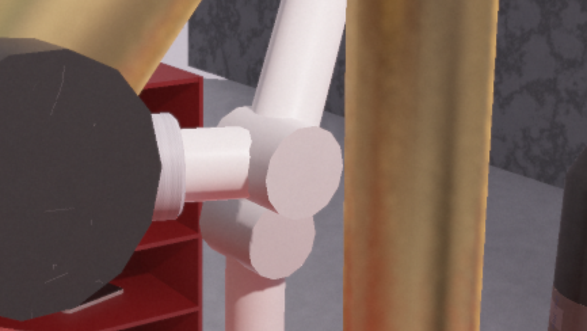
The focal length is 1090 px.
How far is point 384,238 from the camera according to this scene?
1.294 feet

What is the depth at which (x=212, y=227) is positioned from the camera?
876 millimetres

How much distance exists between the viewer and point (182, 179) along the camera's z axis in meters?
0.71

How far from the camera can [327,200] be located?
29.66 inches

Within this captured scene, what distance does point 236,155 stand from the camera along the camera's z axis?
729 mm

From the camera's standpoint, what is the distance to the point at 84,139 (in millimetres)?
263

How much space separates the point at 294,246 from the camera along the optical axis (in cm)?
86.6
